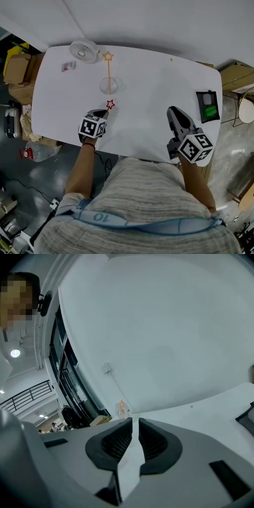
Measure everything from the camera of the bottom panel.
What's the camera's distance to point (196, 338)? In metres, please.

Around 0.288 metres.

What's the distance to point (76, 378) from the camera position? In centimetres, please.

That's 173.7 centimetres.

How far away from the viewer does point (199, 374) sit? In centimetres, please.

Around 33.7 centimetres.

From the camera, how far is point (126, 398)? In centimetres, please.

Point (126, 398) sits about 70.7 centimetres away.

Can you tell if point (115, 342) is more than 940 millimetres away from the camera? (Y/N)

N

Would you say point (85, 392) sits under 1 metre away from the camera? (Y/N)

N

